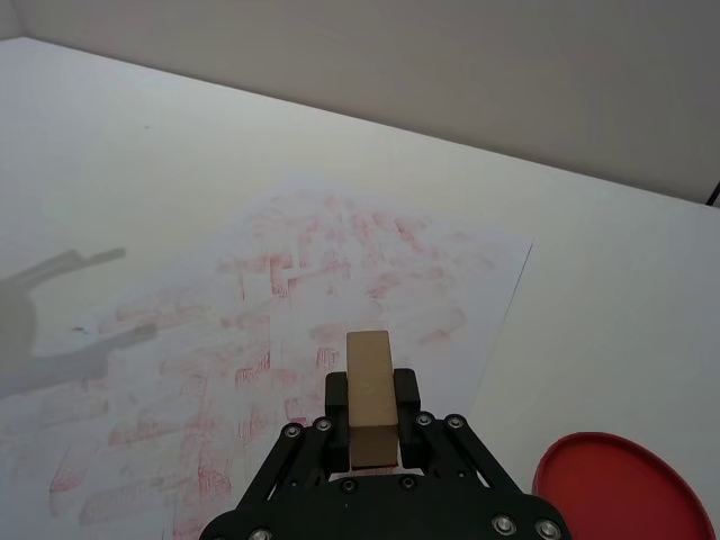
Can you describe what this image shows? Seen from above a white table, a black gripper grasps a tan block over red-marked white paper, with a round red object at the lower right and a shadow on the left.
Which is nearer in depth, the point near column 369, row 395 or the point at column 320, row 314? point near column 369, row 395
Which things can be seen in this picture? A black gripper, a tan block, a white sheet with red marks, a round red object, a white table and a plain wall are in view.
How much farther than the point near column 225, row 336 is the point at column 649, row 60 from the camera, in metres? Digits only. 0.08
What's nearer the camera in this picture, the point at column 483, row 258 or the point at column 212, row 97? point at column 483, row 258
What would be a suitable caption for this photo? A black gripper holds a wooden block above a sheet of paper covered in red smudges.
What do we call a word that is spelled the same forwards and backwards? It is called a palindrome.
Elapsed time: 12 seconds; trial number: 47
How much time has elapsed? 12 seconds
